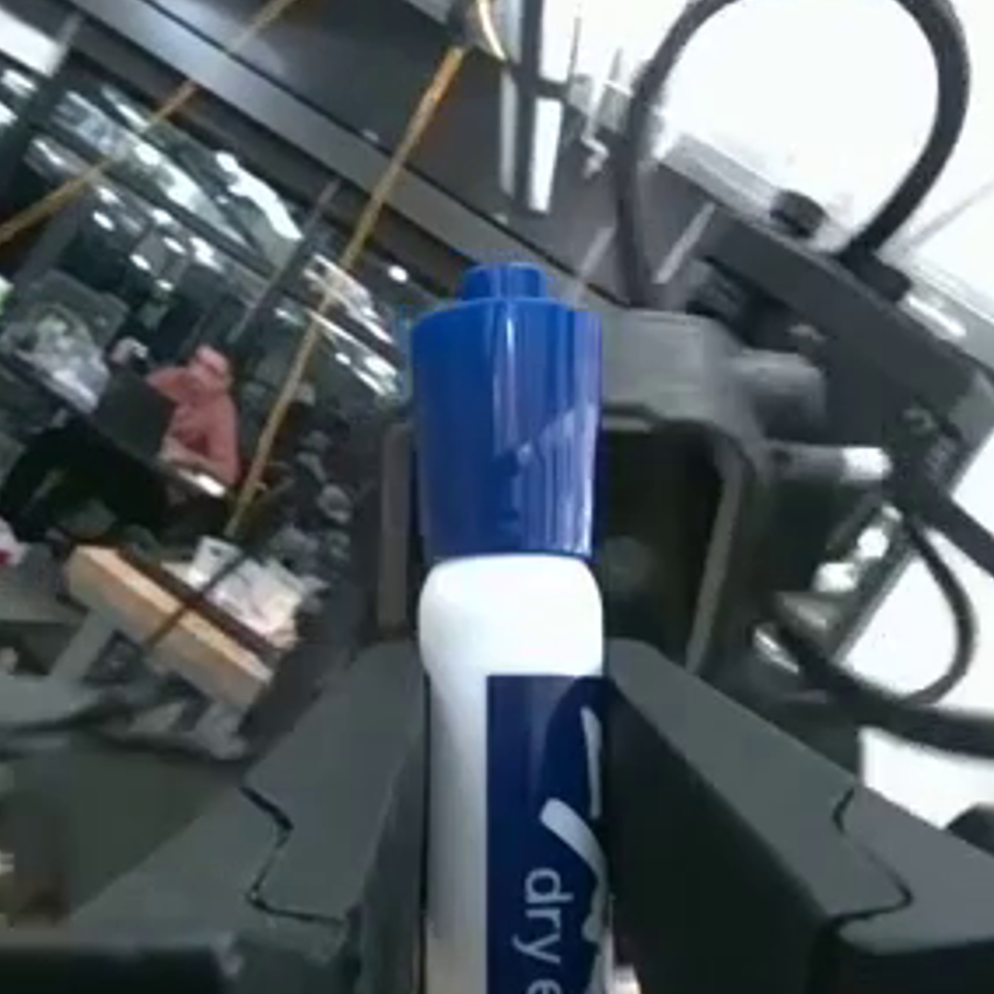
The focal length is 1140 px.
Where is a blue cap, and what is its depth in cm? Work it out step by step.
Location: (502, 348)
Endpoints: (505, 267), (505, 551)
Apparent size = 551 - 267 = 284 px
Physical size ≈ 2.7 cm
Distance = focal length × physical size / apparent size = 1140 × 2.7 / 284 = 10.8 cm
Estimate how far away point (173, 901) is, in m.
0.060
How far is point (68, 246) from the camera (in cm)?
443.0
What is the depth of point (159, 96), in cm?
445.1
